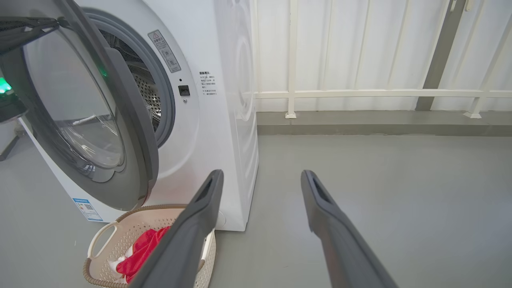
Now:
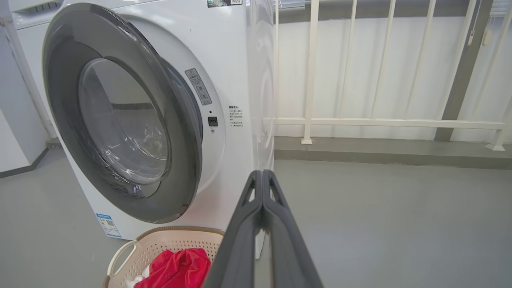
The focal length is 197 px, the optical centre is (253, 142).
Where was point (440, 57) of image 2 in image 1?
[423, 24]
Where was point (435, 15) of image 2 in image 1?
out of view
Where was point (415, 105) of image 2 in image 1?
[398, 74]
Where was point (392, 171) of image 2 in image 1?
[374, 141]
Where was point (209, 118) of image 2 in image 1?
[180, 87]
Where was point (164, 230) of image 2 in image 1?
[146, 210]
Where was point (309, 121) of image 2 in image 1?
[293, 94]
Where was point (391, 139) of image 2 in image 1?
[374, 110]
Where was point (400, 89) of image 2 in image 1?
[383, 58]
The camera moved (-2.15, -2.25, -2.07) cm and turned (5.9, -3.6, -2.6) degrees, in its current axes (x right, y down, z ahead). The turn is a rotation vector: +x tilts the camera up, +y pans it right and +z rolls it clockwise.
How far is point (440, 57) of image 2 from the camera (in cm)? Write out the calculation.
In image 1: (423, 24)
Lens distortion: too large to triangulate
Depth by eye ≈ 101.3 cm
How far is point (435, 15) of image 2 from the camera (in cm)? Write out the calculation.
In image 1: out of view, so can't triangulate
Depth by eye ≈ 95.1 cm
